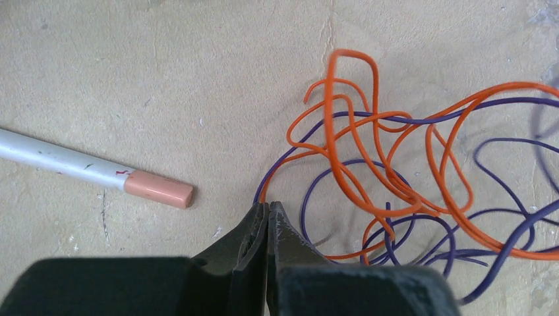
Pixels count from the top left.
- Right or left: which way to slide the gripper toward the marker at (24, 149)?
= left
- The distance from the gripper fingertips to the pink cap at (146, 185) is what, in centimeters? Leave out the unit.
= 6.1
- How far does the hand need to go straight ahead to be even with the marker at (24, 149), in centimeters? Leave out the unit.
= 1.1
